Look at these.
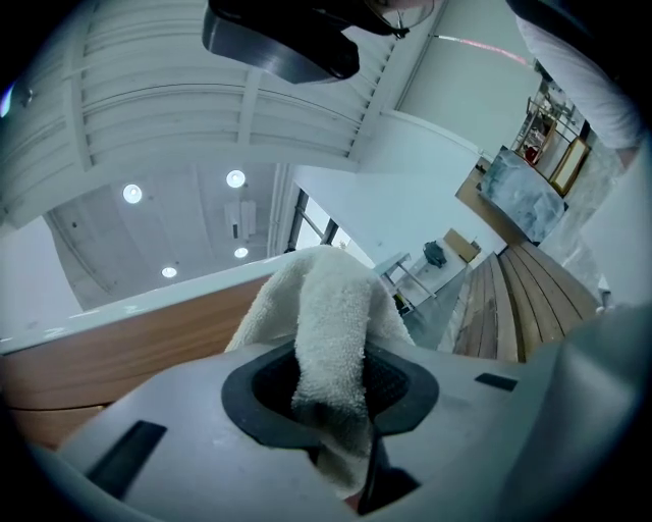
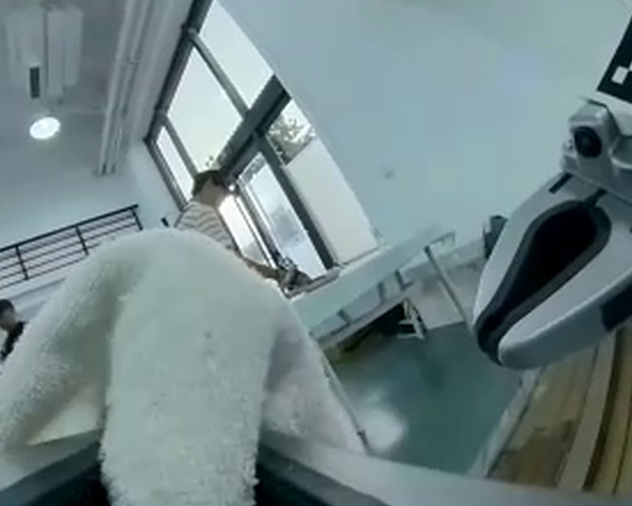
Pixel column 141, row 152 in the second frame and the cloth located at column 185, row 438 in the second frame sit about 6.836 m from each other.
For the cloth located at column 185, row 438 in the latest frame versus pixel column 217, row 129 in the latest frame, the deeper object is pixel column 217, row 129 in the latest frame.
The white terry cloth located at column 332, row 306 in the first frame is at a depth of 0.087 m.
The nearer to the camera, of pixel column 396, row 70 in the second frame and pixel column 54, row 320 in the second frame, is pixel column 54, row 320 in the second frame.
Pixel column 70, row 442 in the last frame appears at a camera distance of 0.070 m.
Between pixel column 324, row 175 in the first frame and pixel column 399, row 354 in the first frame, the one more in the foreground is pixel column 399, row 354 in the first frame.
